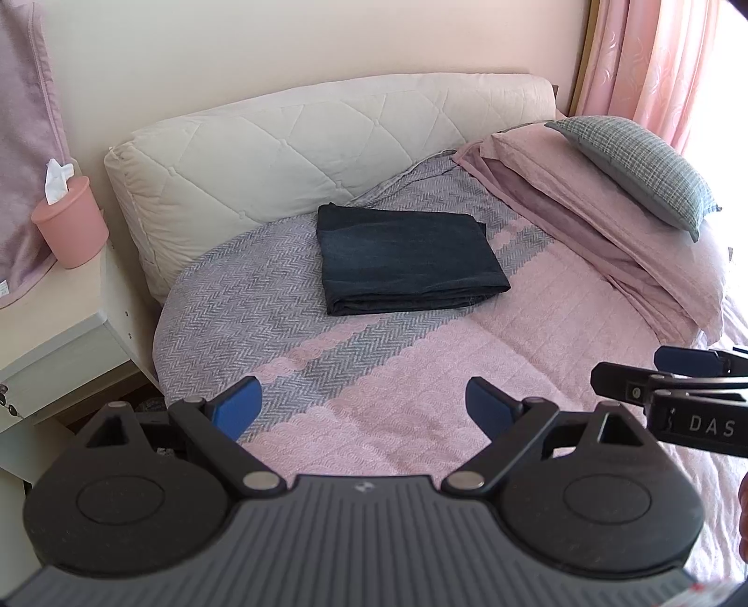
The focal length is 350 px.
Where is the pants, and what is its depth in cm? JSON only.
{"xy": [406, 259], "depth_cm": 61.3}
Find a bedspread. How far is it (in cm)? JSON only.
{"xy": [537, 327], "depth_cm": 56.5}
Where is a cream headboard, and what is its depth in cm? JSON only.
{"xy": [304, 140], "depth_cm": 64.7}
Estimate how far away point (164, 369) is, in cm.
50.3
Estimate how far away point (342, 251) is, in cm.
62.2
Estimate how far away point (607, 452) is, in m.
0.060
